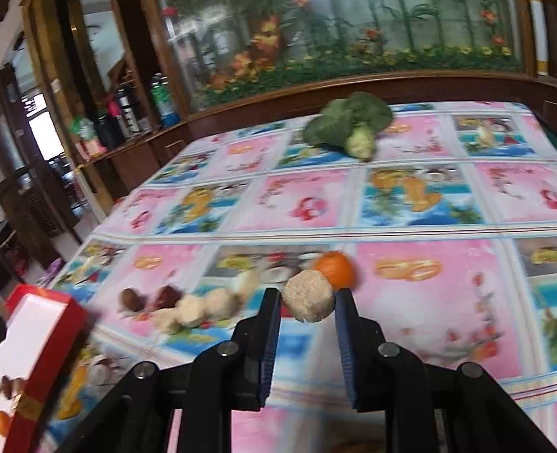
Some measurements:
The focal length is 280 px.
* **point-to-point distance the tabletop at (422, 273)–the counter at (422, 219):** 68 mm.
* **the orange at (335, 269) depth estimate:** 185 mm.
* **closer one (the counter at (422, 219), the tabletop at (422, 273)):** The tabletop.
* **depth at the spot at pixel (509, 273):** 155 mm.
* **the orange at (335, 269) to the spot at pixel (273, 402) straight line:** 97 mm.
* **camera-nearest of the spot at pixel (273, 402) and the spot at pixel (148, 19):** The spot at pixel (273, 402).
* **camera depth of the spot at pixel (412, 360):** 67 mm.
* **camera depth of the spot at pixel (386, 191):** 287 mm.
